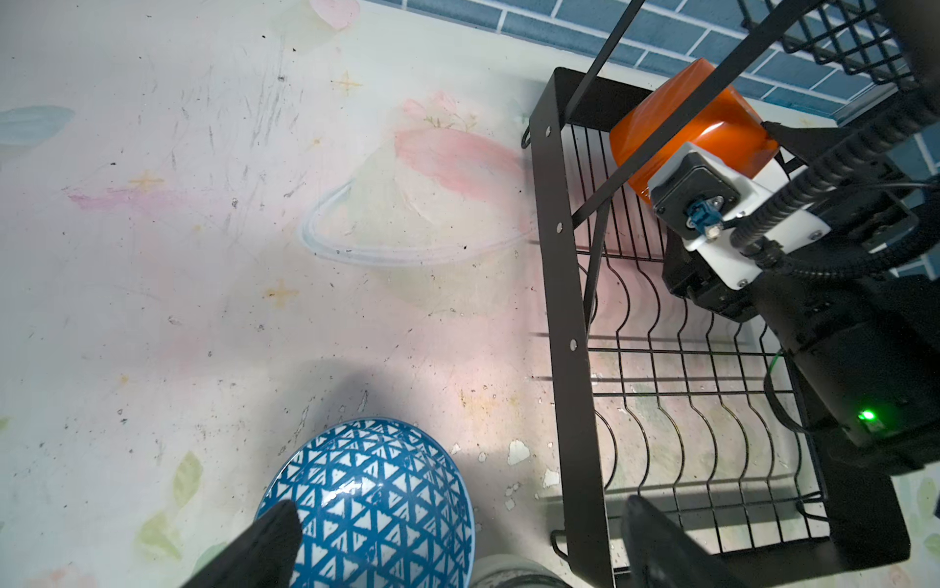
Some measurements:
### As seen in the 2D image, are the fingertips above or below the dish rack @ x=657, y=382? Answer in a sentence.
The fingertips appear below the dish rack @ x=657, y=382 in the 2D image.

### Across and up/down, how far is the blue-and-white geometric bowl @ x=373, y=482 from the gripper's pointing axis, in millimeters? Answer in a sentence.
To line the gripper up with the blue-and-white geometric bowl @ x=373, y=482 in its own frame, it should move 58 millimetres to the left and 107 millimetres down.

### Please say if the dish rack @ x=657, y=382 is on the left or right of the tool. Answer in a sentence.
With the gripper as reference, the dish rack @ x=657, y=382 sits to the right.

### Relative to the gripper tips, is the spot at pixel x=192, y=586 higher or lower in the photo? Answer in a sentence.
The spot at pixel x=192, y=586 is lower in the photo.

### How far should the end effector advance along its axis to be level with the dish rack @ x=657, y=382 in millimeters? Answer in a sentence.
The dish rack @ x=657, y=382 lies ahead of the gripper tips, along the gripper axis, by 196 millimetres.

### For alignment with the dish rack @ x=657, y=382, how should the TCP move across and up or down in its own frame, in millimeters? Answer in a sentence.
To center the dish rack @ x=657, y=382 on the tool axis, the gripper moves 194 millimetres to the right and 112 millimetres down.

